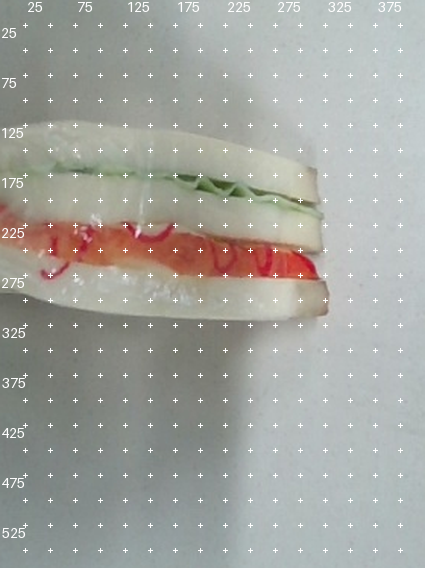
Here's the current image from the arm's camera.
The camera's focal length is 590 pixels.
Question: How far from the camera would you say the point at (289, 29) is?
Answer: About 19.5 cm.

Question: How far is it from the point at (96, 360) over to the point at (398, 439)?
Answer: About 10.5 cm.

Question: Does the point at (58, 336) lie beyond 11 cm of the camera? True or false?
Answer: True.

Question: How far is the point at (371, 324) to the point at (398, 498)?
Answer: About 5.5 cm.

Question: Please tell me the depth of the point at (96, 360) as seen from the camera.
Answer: About 21.4 cm.

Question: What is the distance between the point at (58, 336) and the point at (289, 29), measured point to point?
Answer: About 13.5 cm.

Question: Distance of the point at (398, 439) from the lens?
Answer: About 19.4 cm.

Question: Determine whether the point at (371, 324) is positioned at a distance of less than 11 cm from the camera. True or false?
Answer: False.

